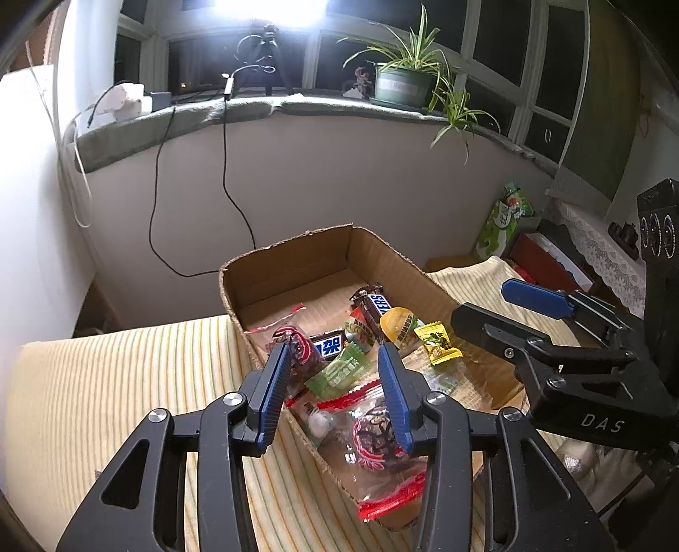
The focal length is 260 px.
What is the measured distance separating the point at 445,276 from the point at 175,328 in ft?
1.13

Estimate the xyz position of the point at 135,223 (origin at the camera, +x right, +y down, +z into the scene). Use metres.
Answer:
(-0.407, -0.121, 0.407)

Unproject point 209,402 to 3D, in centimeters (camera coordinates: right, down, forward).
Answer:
(-10.8, 10.3, 19.0)

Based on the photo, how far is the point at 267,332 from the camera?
0.19 meters

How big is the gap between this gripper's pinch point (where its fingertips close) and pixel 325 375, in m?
0.06

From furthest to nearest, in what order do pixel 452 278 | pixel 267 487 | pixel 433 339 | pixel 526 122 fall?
pixel 526 122 → pixel 452 278 → pixel 433 339 → pixel 267 487

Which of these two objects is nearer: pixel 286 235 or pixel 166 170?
pixel 166 170

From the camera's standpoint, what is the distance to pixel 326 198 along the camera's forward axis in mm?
553

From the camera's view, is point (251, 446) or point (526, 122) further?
point (526, 122)

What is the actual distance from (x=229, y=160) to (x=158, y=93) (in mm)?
230

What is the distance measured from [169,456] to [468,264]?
0.96 metres

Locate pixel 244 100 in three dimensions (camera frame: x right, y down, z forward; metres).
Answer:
(-0.162, -0.324, 0.363)

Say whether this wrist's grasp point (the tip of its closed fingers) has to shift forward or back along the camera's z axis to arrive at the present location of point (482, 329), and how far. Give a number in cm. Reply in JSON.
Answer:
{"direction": "back", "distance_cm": 2.2}

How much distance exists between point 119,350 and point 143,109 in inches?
16.48

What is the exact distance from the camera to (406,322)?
0.785 feet

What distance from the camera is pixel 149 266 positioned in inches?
18.85

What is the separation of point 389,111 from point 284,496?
62.1cm

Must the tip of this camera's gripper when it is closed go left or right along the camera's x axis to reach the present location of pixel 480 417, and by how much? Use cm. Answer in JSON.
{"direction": "right", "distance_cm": 4.9}

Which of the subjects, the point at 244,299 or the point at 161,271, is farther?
the point at 161,271

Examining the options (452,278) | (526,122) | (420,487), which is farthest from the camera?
(526,122)

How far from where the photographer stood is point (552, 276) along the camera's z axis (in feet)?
2.02

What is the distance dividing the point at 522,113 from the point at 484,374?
83.13 inches

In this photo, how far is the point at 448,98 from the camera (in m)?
0.38

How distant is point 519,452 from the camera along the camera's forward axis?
0.157 ft

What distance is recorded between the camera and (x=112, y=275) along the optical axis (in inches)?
17.85

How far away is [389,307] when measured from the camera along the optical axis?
26.2 cm

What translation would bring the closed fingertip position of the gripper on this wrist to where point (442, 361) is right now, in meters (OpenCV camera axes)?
(0.089, 0.031, 0.066)
